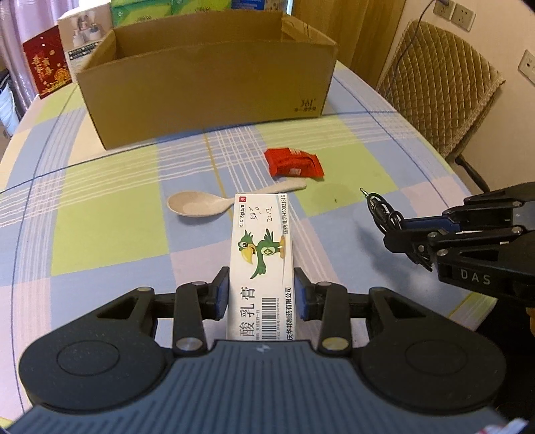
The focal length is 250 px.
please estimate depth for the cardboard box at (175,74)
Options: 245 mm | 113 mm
245 mm
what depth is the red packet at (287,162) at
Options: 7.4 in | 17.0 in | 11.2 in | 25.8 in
11.2 in
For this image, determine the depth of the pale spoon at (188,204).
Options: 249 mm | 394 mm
249 mm
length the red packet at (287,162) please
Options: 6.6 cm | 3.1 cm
6.6 cm
